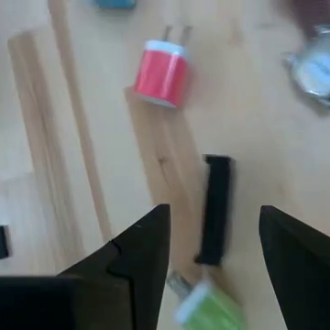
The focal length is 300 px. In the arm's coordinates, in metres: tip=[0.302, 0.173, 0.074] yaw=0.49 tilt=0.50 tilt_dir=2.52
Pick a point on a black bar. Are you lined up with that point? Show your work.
Black bar: pixel (214, 206)
Where the gripper would land: (233, 205)
Gap right in the image ≈ -0.012 m
Gap up in the image ≈ -0.001 m
Image right, in the arm's axes = (cos(yaw), sin(yaw)) = (cos(0.49), sin(0.49)) = (0.882, 0.471)
Image up, in the arm's axes = (-sin(yaw), cos(yaw)) = (-0.471, 0.882)
Move = gap right × image right + gap up × image up = -0.012 × (0.882, 0.471) + (-0.001) × (-0.471, 0.882) = (-0.010, -0.007) m
Goal = tip + move = (0.302, 0.173) + (-0.010, -0.007) = (0.292, 0.166) m
Distance to move = √((-0.010)² + (-0.007)²) = 0.012 m
Lined up (within 0.02 m)? 0.012 < 0.02, so yes
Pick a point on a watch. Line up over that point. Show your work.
Watch: pixel (324, 66)
Where the gripper would land: (233, 205)
Gap right in the image ≈ 0.056 m
Gap up in the image ≈ 0.081 m
Image right, in the arm's axes = (cos(yaw), sin(yaw)) = (cos(0.49), sin(0.49)) = (0.882, 0.471)
Image up, in the arm's axes = (-sin(yaw), cos(yaw)) = (-0.471, 0.882)
Move = gap right × image right + gap up × image up = 0.056 × (0.882, 0.471) + 0.081 × (-0.471, 0.882) = (0.011, 0.098) m
Goal = tip + move = (0.302, 0.173) + (0.011, 0.098) = (0.313, 0.271) m
Distance to move = √(0.011² + 0.098²) = 0.099 m
Lined up before the move (within 0.02 m)? 0.099 ≥ 0.02, so no
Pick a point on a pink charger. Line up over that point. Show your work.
Pink charger: pixel (161, 73)
Where the gripper would land: (233, 205)
Gap right in the image ≈ -0.039 m
Gap up in the image ≈ 0.080 m
Image right, in the arm's axes = (cos(yaw), sin(yaw)) = (cos(0.49), sin(0.49)) = (0.882, 0.471)
Image up, in the arm's axes = (-sin(yaw), cos(yaw)) = (-0.471, 0.882)
Move = gap right × image right + gap up × image up = -0.039 × (0.882, 0.471) + 0.080 × (-0.471, 0.882) = (-0.072, 0.052) m
Goal = tip + move = (0.302, 0.173) + (-0.072, 0.052) = (0.230, 0.225) m
Distance to move = √((-0.072)² + 0.052²) = 0.089 m
Lined up before the move (within 0.02 m)? 0.089 ≥ 0.02, so no
